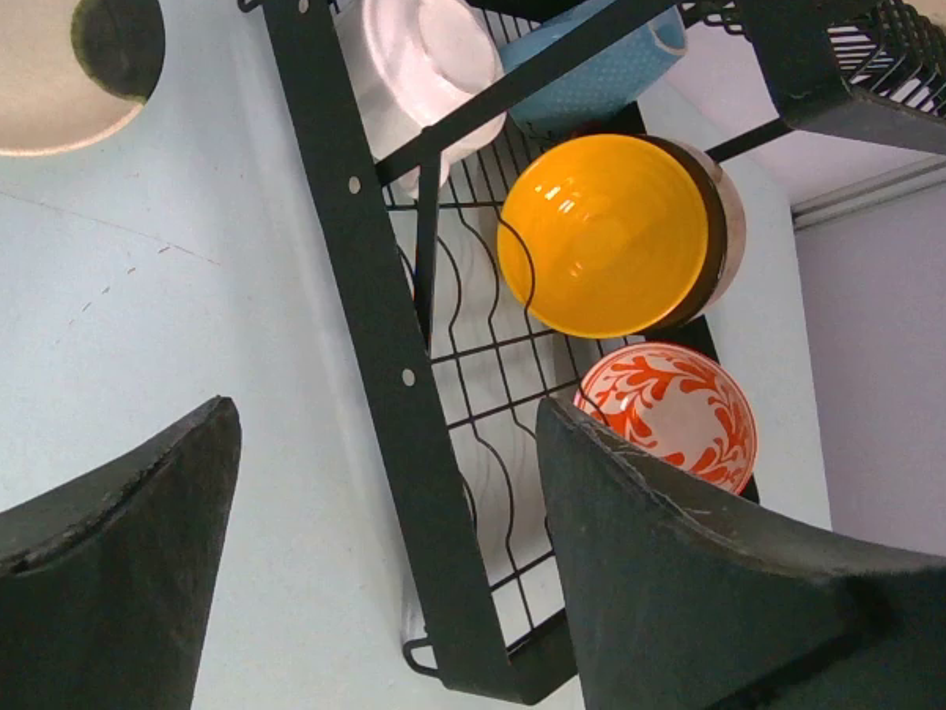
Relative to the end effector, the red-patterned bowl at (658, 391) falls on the right.
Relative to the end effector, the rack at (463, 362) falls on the right.
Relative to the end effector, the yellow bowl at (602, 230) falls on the right.
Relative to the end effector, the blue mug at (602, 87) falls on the right.
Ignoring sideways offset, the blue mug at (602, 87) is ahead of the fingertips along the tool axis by 31.5 cm.
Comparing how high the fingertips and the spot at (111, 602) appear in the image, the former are higher.
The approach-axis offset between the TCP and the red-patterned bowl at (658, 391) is 17.7 cm.
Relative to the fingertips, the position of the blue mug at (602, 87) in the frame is higher.
